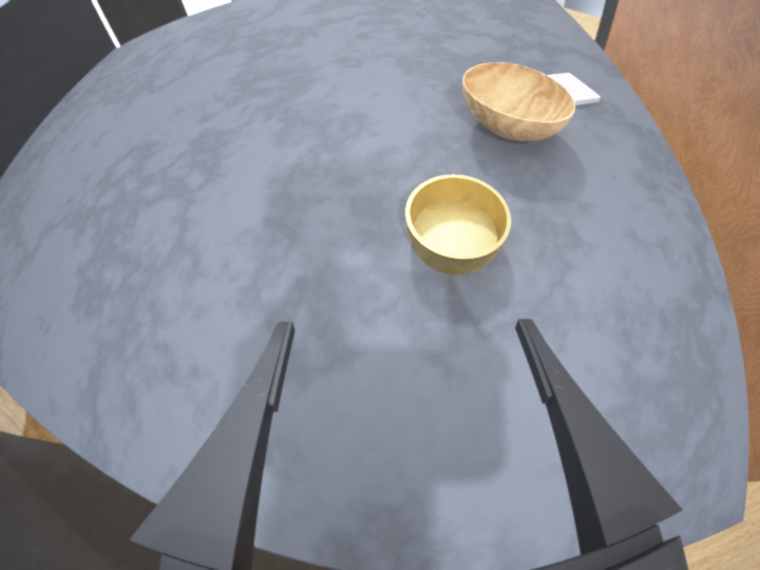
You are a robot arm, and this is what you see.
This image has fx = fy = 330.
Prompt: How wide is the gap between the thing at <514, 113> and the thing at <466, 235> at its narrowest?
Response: 6.5 cm

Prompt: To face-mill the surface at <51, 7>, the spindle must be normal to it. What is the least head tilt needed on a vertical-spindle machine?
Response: 90 degrees

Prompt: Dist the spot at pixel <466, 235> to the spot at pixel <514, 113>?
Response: 17.1 cm

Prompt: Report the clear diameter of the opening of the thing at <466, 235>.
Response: 6.3 cm

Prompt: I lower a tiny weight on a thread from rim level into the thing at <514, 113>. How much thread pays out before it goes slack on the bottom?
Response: 4.3 cm

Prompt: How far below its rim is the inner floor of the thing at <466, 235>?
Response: 2.1 cm

